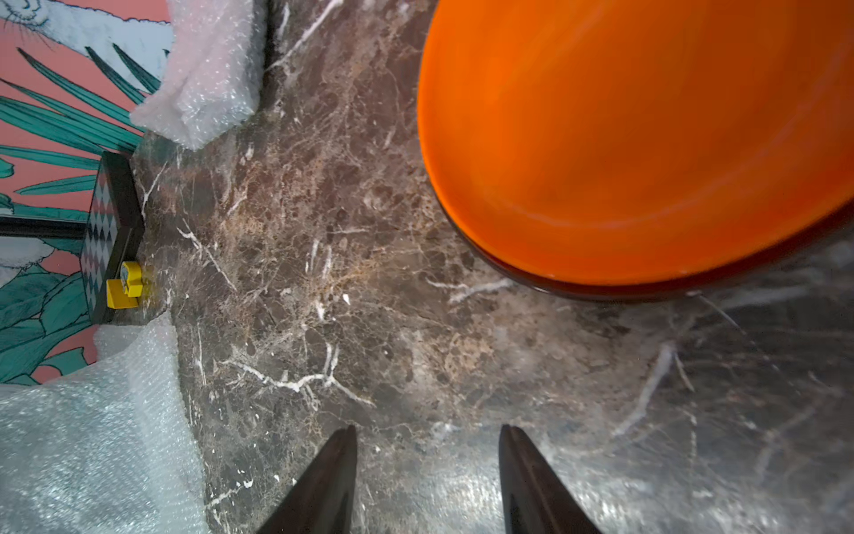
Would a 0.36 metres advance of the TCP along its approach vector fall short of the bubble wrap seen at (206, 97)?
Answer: No
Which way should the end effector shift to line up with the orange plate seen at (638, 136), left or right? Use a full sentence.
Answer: Relative to the gripper, the orange plate seen at (638, 136) is on the right.
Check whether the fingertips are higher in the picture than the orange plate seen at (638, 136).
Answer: No.
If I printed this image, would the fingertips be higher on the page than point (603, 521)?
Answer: Yes.
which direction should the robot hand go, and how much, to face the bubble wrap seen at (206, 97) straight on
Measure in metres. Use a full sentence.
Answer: The alignment correction needed for the bubble wrap seen at (206, 97) in the gripper frame is 0.179 metres to the left and 0.099 metres up.
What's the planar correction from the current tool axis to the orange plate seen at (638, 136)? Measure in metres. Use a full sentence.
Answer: The sideways and vertical offset from the gripper's axis to the orange plate seen at (638, 136) is 0.076 metres to the right and 0.081 metres up.
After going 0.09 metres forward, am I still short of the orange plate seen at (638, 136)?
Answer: No
